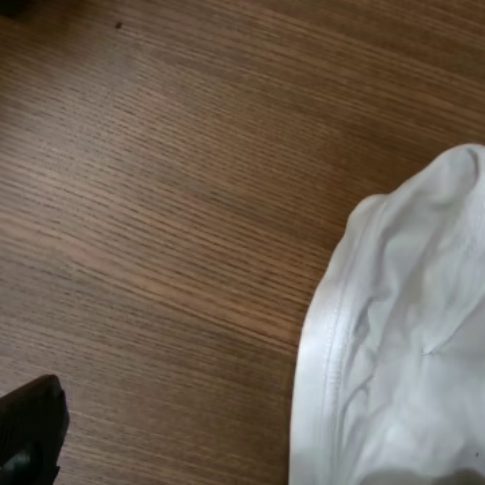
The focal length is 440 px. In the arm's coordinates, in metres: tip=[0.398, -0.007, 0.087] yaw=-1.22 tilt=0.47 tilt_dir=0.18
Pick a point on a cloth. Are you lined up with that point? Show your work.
Cloth: pixel (458, 303)
Where the gripper would land: (259, 321)
Gap right in the image ~ 0.086 m
Gap up in the image ~ 0.008 m
Image right, in the arm's axes = (cos(yaw), sin(yaw)) = (cos(-1.22), sin(-1.22)) = (0.344, -0.939)
Image up, in the arm's axes = (-sin(yaw), cos(yaw)) = (0.939, 0.344)
Move = gap right * image right + gap up * image up = 0.086 * (0.344, -0.939) + 0.008 * (0.939, 0.344) = (0.037, -0.078) m
Target = tip + move = (0.398, -0.007) + (0.037, -0.078) = (0.435, -0.085) m
Distance to move = sqrt(0.037**2 + (-0.078)**2) = 0.086 m
Lined up (within 0.02 m)? 0.086 >= 0.02, so no
